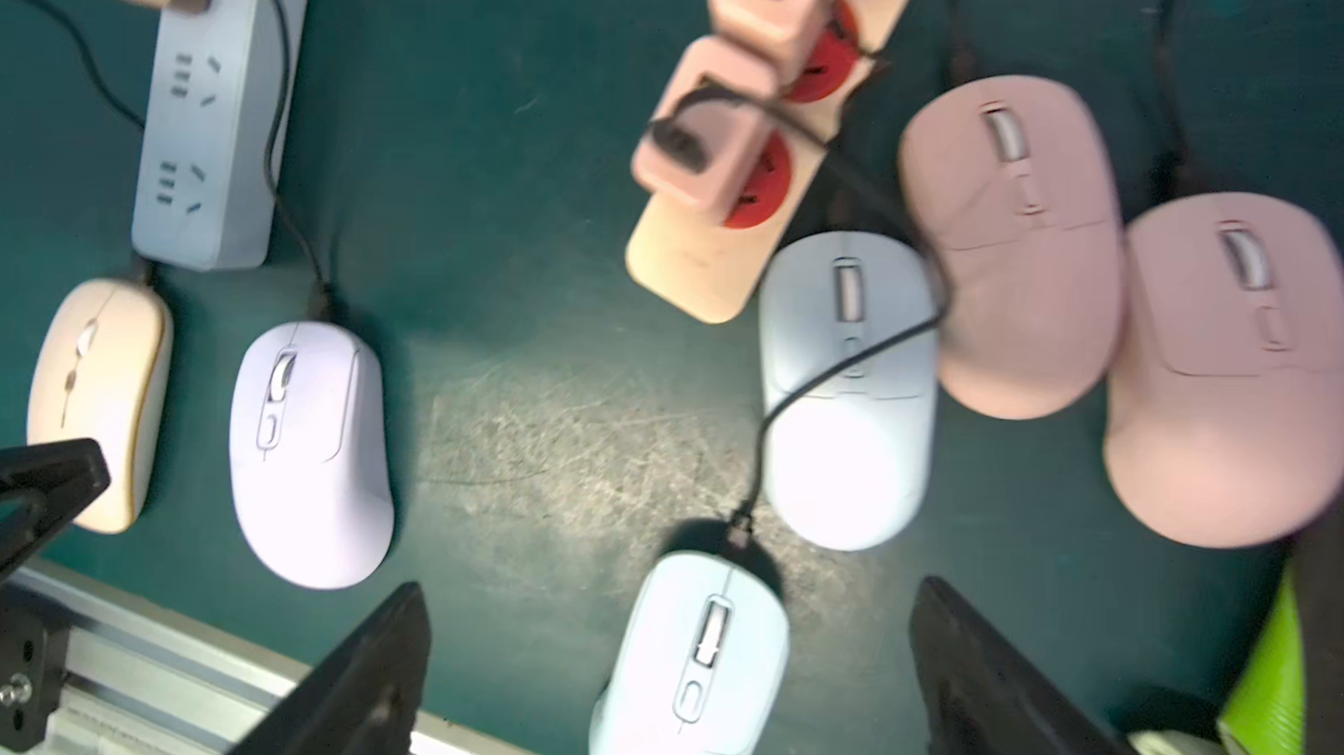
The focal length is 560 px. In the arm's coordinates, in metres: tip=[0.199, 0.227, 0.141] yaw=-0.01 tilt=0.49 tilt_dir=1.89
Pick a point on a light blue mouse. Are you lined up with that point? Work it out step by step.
Light blue mouse: pixel (689, 692)
Spot straight below the gripper: (728, 438)
Offset right in the picture ≈ -0.012 m
Offset up in the picture ≈ -0.079 m
Picture right, in the arm's axes = (cos(yaw), sin(yaw)) = (cos(-0.01), sin(-0.01)) = (1.000, -0.010)
Picture up, in the arm's axes = (-sin(yaw), cos(yaw)) = (0.010, 1.000)
Move = offset right × picture right + offset up × picture up = -0.012 × (1.000, -0.010) + (-0.079) × (0.010, 1.000) = (-0.013, -0.079) m
Target = tip + move = (0.199, 0.227) + (-0.013, -0.079) = (0.186, 0.148) m
Distance to move = √((-0.013)² + (-0.079)²) = 0.080 m
Lined up (within 0.02 m)? 0.080 ≥ 0.02, so no
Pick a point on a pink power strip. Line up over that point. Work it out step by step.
Pink power strip: pixel (689, 268)
Spot straight below the gripper: (728, 438)
Offset right in the picture ≈ -0.013 m
Offset up in the picture ≈ 0.063 m
Picture right, in the arm's axes = (cos(yaw), sin(yaw)) = (cos(-0.01), sin(-0.01)) = (1.000, -0.010)
Picture up, in the arm's axes = (-sin(yaw), cos(yaw)) = (0.010, 1.000)
Move = offset right × picture right + offset up × picture up = -0.013 × (1.000, -0.010) + 0.063 × (0.010, 1.000) = (-0.012, 0.063) m
Target = tip + move = (0.199, 0.227) + (-0.012, 0.063) = (0.187, 0.290) m
Distance to move = √((-0.012)² + 0.063²) = 0.064 m
Lined up before moving (within 0.02 m)? 0.064 ≥ 0.02, so no
